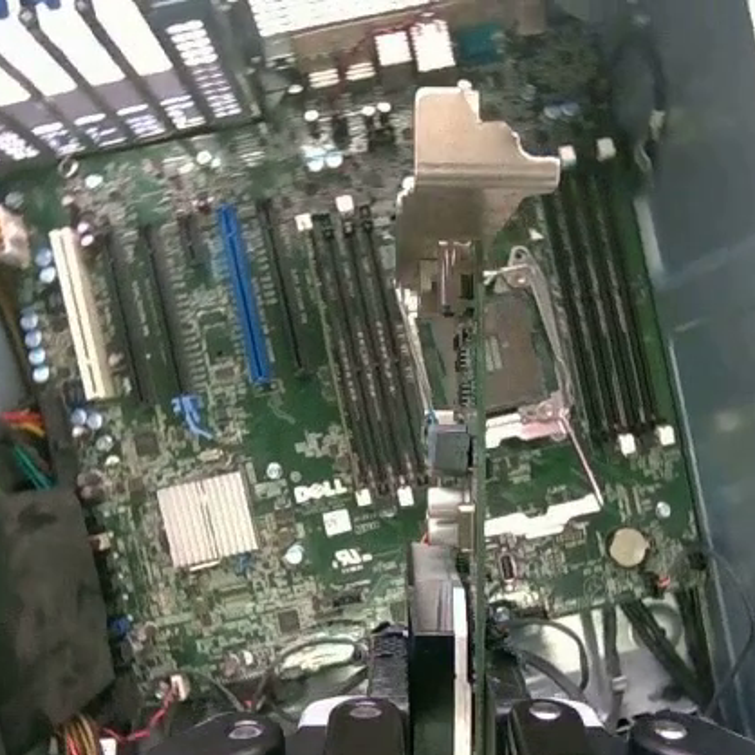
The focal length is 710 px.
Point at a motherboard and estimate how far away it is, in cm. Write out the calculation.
Location: (242, 371)
Edge pixels: (49, 432), (651, 294)
Size in the image = sqrt((651 - 49)^2 + (432 - 294)^2) = 618 px
Real size: about 31.3 cm
Depth = focal length * real size / size in the image = 710 * 31.3 / 618 = 36.0 cm
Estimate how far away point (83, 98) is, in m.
0.311
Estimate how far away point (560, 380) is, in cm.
36.9
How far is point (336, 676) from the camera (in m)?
0.372
